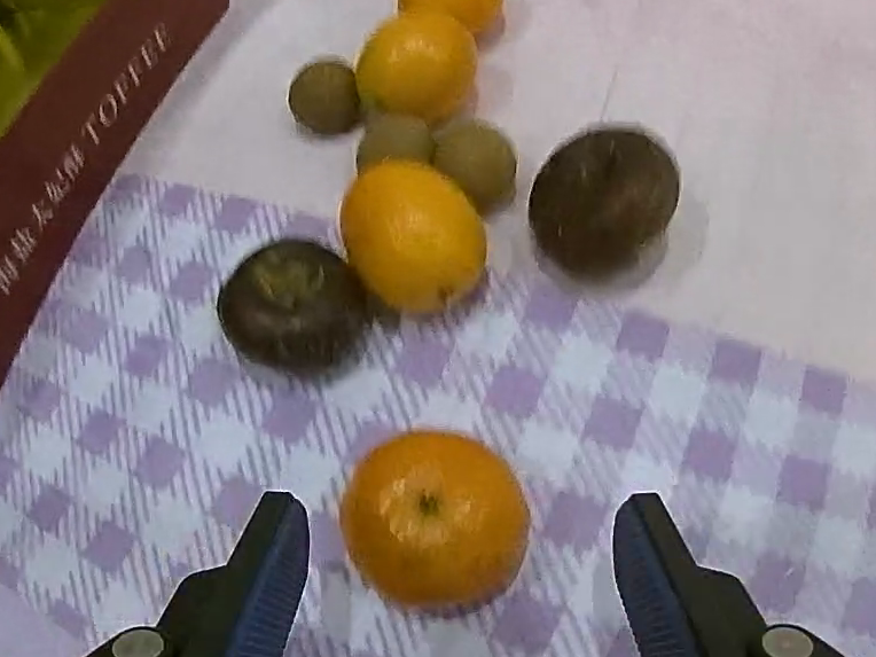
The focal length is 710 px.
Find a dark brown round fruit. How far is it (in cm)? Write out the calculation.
Location: (607, 193)
Edge pixels: (547, 256), (657, 141)
Apparent size = sqrt((657 - 547)^2 + (256 - 141)^2) = 159 px
Physical size ≈ 4.1 cm
Depth = focal length * physical size / apparent size = 710 * 4.1 / 159 = 18.3 cm
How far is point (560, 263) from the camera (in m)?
0.185
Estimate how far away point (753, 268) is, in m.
0.187
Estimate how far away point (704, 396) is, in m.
0.170
